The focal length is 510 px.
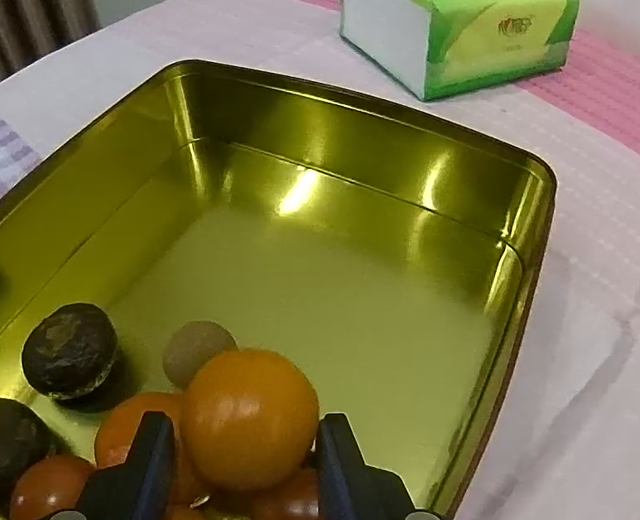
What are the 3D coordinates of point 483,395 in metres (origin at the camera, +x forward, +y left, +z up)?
(0.156, -0.054, -0.043)

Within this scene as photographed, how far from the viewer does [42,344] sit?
0.153 m

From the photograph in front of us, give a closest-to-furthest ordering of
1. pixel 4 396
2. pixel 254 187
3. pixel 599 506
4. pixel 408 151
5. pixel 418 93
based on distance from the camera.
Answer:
1. pixel 599 506
2. pixel 4 396
3. pixel 408 151
4. pixel 254 187
5. pixel 418 93

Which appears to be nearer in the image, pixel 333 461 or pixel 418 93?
pixel 333 461

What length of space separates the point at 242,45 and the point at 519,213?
0.233m

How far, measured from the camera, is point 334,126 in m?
0.214

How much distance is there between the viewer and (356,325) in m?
0.186

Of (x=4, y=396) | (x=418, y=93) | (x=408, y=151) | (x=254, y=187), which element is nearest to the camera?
(x=4, y=396)

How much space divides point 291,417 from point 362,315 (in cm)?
8.2

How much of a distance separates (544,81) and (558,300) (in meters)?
0.187

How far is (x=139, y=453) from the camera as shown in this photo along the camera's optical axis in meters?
0.093

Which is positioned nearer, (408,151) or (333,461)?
(333,461)

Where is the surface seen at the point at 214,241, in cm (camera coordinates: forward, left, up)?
(21.1, 4.4, 0.8)

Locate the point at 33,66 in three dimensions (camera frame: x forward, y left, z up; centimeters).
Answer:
(33.9, 22.0, 16.0)

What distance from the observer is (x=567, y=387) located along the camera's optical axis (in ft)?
0.556

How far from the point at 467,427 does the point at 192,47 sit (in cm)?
30.5

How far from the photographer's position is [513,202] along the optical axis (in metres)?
0.190

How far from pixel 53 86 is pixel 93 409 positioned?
257 mm

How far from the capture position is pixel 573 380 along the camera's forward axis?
171mm

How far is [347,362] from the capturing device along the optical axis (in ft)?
0.578

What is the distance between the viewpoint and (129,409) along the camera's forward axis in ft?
0.435

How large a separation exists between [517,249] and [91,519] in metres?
0.184

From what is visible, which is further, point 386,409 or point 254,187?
point 254,187
